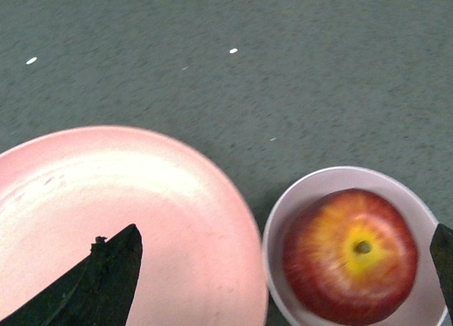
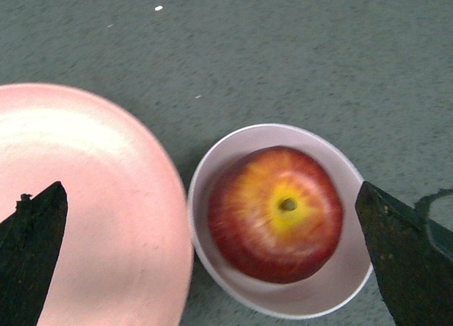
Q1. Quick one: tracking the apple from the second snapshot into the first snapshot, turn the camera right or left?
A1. right

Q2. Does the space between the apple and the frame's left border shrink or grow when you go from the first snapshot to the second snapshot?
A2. shrink

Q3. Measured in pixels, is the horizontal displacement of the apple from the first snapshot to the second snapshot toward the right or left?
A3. left

